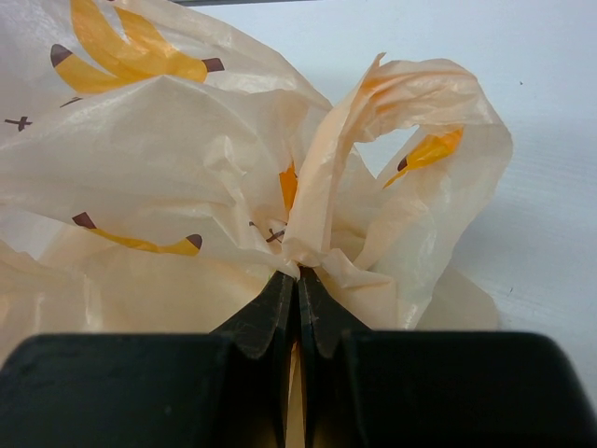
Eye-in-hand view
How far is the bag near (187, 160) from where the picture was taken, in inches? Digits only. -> 6.6
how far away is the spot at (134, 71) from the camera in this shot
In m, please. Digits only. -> 0.189
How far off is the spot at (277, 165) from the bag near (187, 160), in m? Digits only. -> 0.042
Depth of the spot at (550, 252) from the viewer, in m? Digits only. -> 0.182
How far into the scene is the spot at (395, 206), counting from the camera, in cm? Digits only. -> 16.0
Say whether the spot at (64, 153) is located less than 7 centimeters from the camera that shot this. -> no
